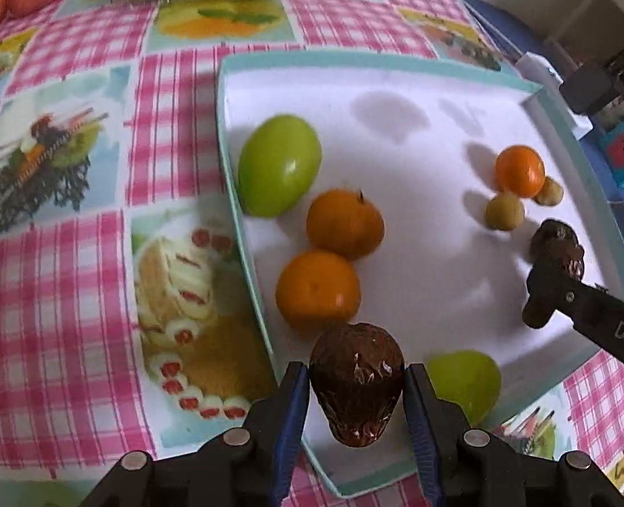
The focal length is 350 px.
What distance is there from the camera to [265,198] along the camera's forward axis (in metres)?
0.155

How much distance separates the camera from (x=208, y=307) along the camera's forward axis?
6.19 inches

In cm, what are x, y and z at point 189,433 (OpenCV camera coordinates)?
(-5.7, 7.8, 13.3)

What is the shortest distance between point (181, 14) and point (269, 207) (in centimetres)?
21.6

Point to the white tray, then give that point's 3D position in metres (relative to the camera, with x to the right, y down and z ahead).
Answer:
(437,108), at (0.092, -0.113, 0.236)

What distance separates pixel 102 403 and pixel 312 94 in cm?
21.4

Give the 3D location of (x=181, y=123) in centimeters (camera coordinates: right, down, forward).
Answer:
(-8.0, -7.9, 19.0)

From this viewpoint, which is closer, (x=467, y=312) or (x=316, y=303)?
(x=316, y=303)

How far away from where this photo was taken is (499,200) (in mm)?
192

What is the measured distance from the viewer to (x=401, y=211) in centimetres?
19.3

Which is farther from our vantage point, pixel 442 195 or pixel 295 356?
pixel 442 195

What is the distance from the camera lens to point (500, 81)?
0.801 feet

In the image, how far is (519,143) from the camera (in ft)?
0.818

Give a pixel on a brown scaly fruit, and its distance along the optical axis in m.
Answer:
(355,383), 0.099 m

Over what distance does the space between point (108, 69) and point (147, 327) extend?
186mm

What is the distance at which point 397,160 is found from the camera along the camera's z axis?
0.207 m

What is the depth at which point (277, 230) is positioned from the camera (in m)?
0.173

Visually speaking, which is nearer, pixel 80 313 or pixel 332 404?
pixel 332 404

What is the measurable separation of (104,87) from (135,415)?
204 mm
